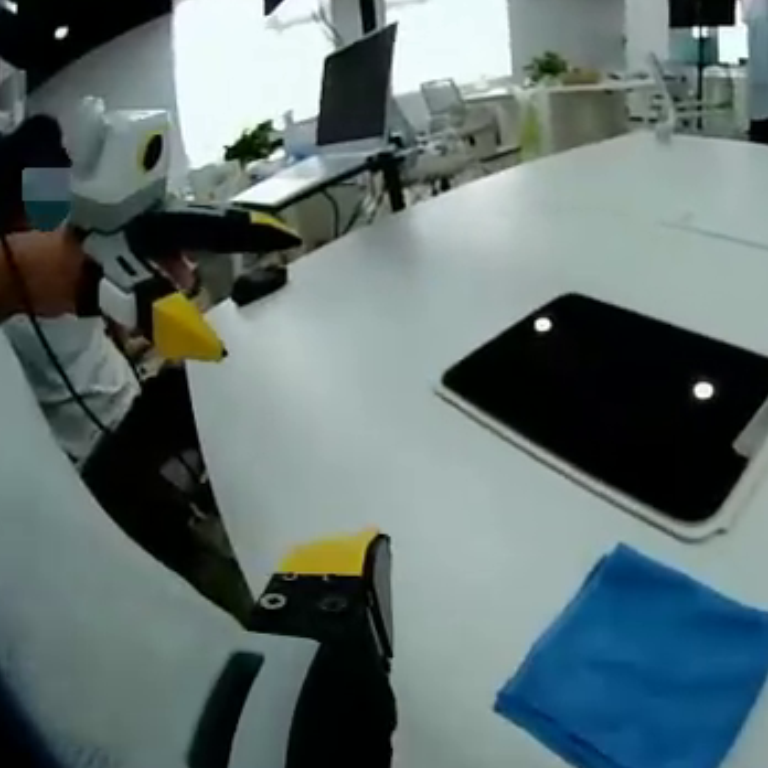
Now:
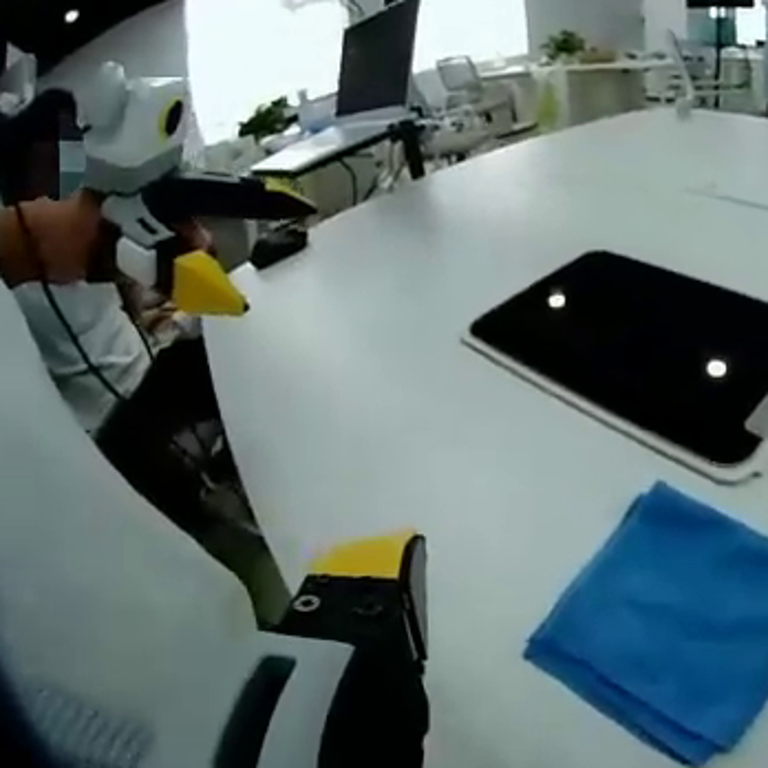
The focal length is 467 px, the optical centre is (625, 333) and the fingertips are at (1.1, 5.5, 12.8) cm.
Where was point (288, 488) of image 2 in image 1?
[267, 530]
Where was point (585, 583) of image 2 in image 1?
[550, 643]
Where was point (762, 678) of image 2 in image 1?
[722, 734]
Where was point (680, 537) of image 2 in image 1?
[642, 598]
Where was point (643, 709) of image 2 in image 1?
[606, 762]
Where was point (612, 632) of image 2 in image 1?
[576, 691]
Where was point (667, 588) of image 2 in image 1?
[629, 648]
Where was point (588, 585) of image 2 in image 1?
[551, 646]
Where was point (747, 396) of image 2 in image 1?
[712, 447]
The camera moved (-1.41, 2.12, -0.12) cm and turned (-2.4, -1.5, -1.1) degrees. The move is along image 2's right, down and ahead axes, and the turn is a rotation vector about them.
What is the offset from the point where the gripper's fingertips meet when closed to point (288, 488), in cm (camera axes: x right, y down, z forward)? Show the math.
In image 1: (267, 530)
Lens distortion: too large to triangulate
Depth by eye ≈ 22.7 cm
Right of the camera ≈ -21.5 cm
Down from the camera ≈ 9.9 cm
Offset = (right, down, depth) - fingertips = (-21.5, 9.9, 22.7) - (1.1, 5.5, 12.8) = (-22.6, 4.4, 9.9) cm
Between the fingers? no
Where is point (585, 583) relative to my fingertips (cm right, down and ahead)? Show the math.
In image 1: (550, 643)
Lens distortion: too large to triangulate
Depth by eye ≈ 17.7 cm
Right of the camera ≈ -1.7 cm
Down from the camera ≈ 10.6 cm
Offset = (right, down, depth) - fingertips = (-1.7, 10.6, 17.7) - (1.1, 5.5, 12.8) = (-2.8, 5.1, 4.9) cm
Between the fingers? no
